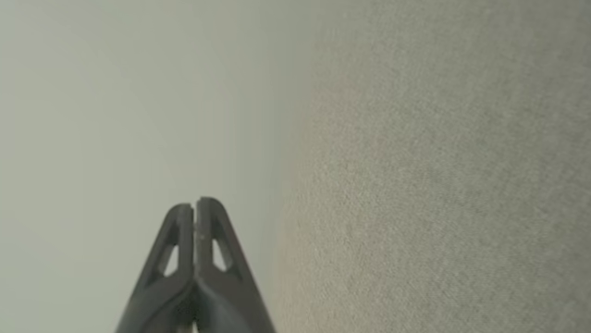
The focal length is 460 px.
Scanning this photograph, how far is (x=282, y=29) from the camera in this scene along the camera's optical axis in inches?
27.84

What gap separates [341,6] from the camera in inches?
12.34

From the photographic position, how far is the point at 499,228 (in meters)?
0.183

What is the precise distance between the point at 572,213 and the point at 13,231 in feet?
2.720

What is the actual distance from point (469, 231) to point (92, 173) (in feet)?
2.205

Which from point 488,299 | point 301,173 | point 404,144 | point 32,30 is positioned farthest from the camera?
point 32,30

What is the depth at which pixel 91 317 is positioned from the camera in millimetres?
849

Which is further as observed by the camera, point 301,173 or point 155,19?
point 155,19

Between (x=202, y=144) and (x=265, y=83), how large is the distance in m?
0.145

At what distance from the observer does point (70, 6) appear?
2.034 ft

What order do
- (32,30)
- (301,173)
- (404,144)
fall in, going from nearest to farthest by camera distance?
(404,144)
(301,173)
(32,30)

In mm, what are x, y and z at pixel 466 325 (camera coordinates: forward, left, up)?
(198, -66, -63)

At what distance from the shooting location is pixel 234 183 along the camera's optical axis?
0.800m

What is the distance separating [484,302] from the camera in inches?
7.49

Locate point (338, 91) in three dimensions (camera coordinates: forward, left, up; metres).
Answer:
(0.313, -0.027, 0.049)

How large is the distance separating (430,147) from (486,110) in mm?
35

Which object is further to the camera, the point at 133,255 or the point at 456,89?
the point at 133,255

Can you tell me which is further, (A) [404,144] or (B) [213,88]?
(B) [213,88]

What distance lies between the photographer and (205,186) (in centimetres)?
78.6

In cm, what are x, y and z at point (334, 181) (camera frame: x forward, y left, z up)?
(32.0, -2.4, -1.0)

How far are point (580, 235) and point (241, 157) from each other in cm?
65.3

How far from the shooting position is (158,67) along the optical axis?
687mm

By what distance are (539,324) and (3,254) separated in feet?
2.793
